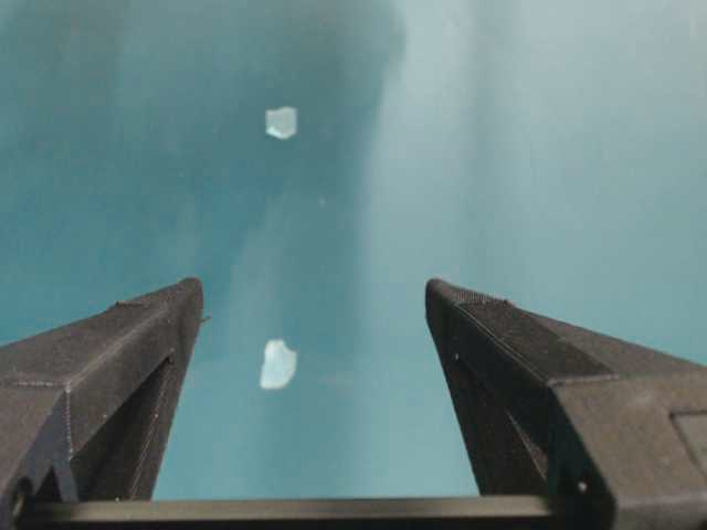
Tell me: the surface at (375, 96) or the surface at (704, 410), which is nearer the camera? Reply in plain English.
The surface at (704, 410) is closest.
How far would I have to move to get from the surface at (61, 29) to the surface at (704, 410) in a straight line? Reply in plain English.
27.2 cm or so.
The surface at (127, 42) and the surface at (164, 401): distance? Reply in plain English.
Best guess: 19.5 cm.
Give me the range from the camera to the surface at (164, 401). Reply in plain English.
The depth is 12.6 cm.
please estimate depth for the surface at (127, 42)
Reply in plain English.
The camera is 27.7 cm from the surface at (127, 42).
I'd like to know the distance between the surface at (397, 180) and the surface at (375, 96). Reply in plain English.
Roughly 3.6 cm in a straight line.
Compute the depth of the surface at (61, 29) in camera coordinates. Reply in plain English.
About 27.6 cm from the camera.
